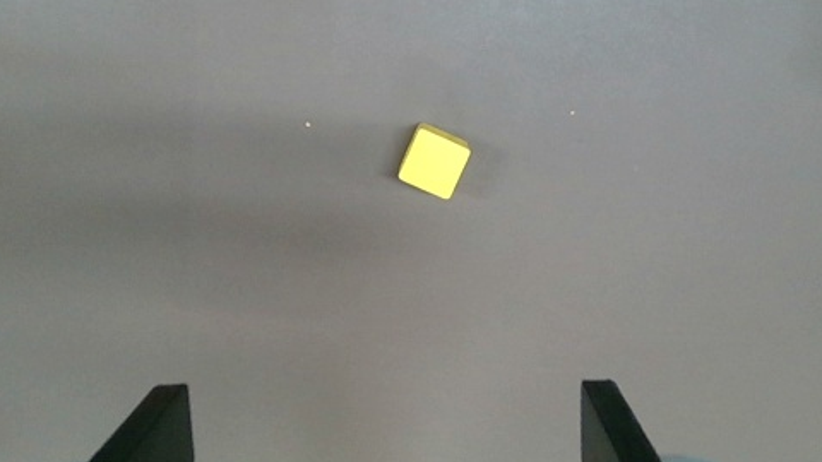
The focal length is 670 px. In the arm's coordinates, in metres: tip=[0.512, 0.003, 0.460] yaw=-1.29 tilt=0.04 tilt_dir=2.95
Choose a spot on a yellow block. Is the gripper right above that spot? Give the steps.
Yellow block: at (435, 158)
Spot straight below the gripper: (422, 149)
Error right in the picture ≈ 0.011 m
Error up in the picture ≈ -0.008 m
Picture right, in the arm's axes = (cos(yaw), sin(yaw)) = (cos(-1.29), sin(-1.29)) = (0.277, -0.961)
Picture up, in the arm's axes = (-sin(yaw), cos(yaw)) = (0.961, 0.277)
Move = error right * picture right + error up * picture up = 0.011 * (0.277, -0.961) + (-0.008) * (0.961, 0.277) = (-0.005, -0.013) m
Goal = tip + move = (0.512, 0.003) + (-0.005, -0.013) = (0.507, -0.010) m
Length of the move = sqrt((-0.005)^2 + (-0.013)^2) = 0.014 m
Lined up (within 0.02 m)? 0.014 < 0.02, so yes
